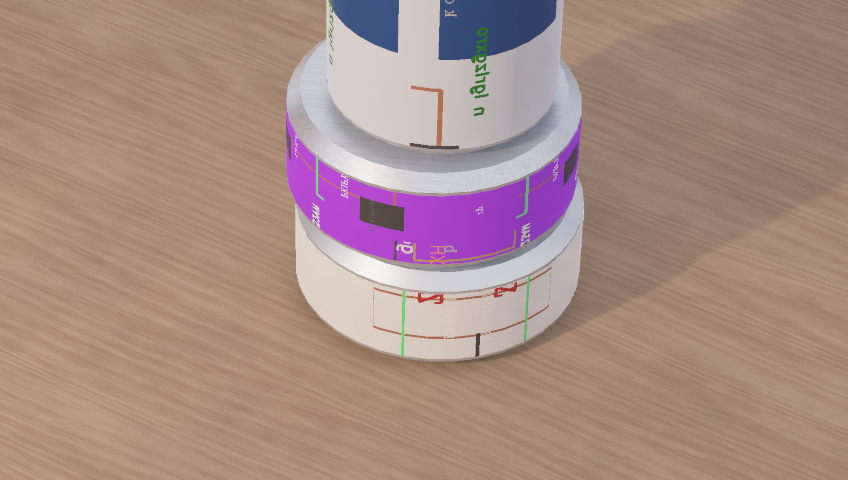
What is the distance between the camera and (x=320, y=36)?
3.292ft

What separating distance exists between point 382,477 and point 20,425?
0.105 metres

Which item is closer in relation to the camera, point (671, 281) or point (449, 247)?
point (449, 247)

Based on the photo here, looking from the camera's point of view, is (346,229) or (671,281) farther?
(671,281)

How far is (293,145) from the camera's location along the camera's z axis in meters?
0.865

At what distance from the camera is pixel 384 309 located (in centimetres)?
87.0

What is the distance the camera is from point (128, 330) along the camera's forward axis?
2.927 feet

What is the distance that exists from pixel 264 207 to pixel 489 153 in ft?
0.369

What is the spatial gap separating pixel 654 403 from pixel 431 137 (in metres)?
0.105

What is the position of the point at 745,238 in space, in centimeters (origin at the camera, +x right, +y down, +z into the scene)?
(9.9, 0.0, 93.0)

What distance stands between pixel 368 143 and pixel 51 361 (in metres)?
0.116

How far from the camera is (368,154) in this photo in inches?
33.29

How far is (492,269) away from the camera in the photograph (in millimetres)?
864

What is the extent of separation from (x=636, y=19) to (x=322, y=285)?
0.188 meters

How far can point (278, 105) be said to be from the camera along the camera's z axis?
0.975m

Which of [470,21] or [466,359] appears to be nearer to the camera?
[470,21]

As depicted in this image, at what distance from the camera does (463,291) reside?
0.862 m

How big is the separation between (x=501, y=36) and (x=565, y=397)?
11.6cm

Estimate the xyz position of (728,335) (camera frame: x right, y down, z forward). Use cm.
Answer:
(9.0, 2.8, 89.6)

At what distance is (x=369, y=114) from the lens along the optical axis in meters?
0.841

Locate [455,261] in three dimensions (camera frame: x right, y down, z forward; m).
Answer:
(0.009, 0.006, 0.857)
